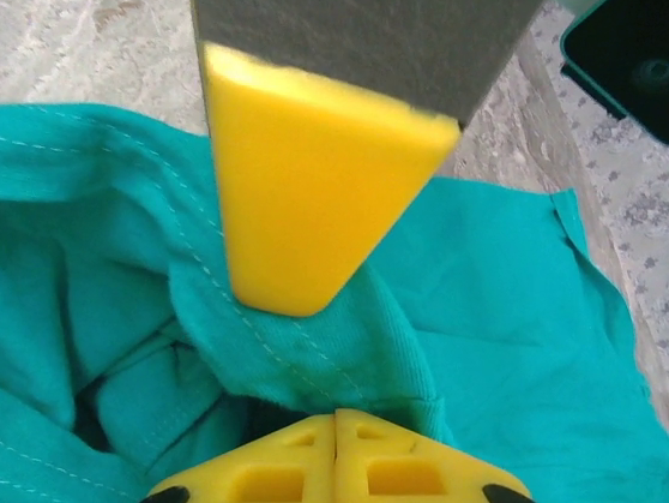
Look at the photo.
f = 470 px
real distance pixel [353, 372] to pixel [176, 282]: 1.5 inches.
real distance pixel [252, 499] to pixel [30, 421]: 2.9 inches.
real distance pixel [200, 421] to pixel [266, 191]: 3.4 inches.
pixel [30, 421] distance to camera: 4.5 inches.
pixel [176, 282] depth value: 3.6 inches.
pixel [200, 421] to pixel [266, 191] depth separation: 2.5 inches.
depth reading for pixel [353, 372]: 3.5 inches.
